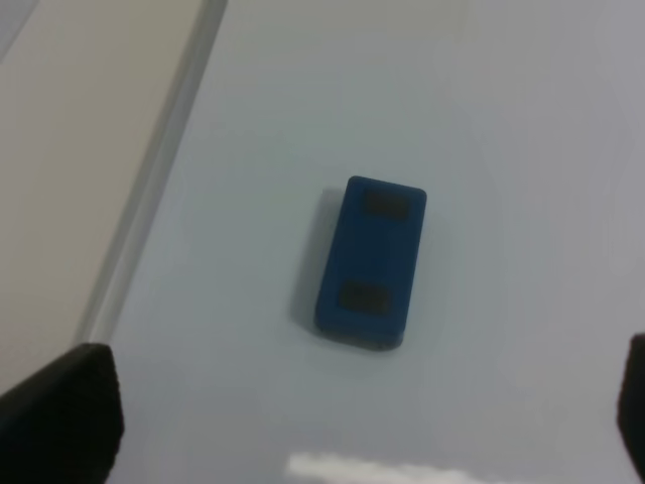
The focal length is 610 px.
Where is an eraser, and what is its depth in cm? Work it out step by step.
Position in the image: (370, 264)
Endpoints: (354, 344), (387, 182)
Size in pixels = √((387 - 354)² + (344 - 182)²) = 165 px
Physical size ≈ 11.1 cm
Depth = focal length · physical size / size in pixels = 610 · 11.1 / 165 = 41.0 cm
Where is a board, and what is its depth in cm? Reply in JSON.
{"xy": [504, 132], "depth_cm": 46.7}
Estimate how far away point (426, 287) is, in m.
0.411
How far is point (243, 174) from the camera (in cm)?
44.8
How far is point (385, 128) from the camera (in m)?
0.469
